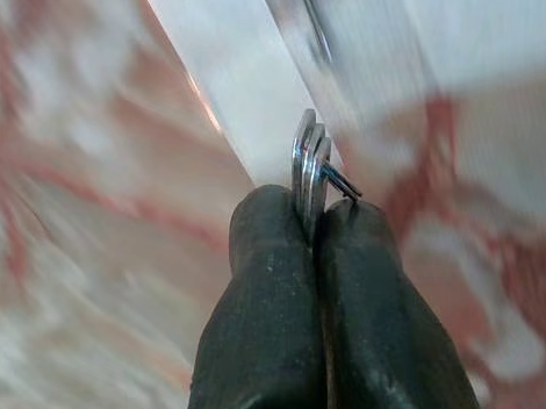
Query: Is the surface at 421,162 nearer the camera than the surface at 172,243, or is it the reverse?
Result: The surface at 421,162.
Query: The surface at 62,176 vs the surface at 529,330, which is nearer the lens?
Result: The surface at 529,330.
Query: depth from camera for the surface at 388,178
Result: 0.144 meters.
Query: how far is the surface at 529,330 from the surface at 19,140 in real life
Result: 0.210 meters.
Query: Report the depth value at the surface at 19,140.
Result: 0.197 meters.
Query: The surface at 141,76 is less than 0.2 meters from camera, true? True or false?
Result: True.
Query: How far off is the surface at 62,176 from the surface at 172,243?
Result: 0.056 meters.
